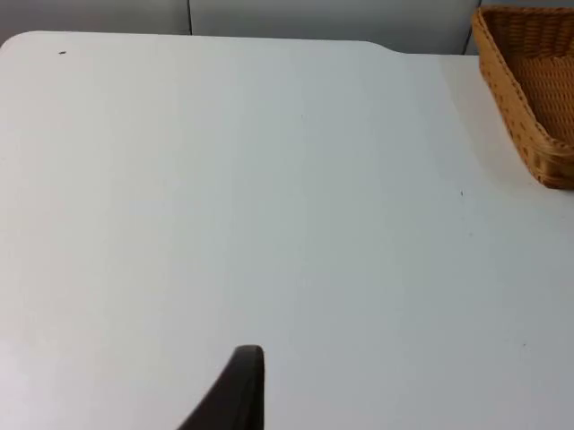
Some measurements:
> From the camera, how far is the spot at (316, 405) in centimeters?
about 41.7 cm
> Tell me the distance from the camera to the spot at (108, 306). Answer in centimeters.
about 46.4 cm
> Please report the distance between the lens and the spot at (423, 150). Answer in centimeters.
about 62.6 cm
> Could you estimate how far the spot at (225, 127) is from the camera in centimeters?
about 63.3 cm
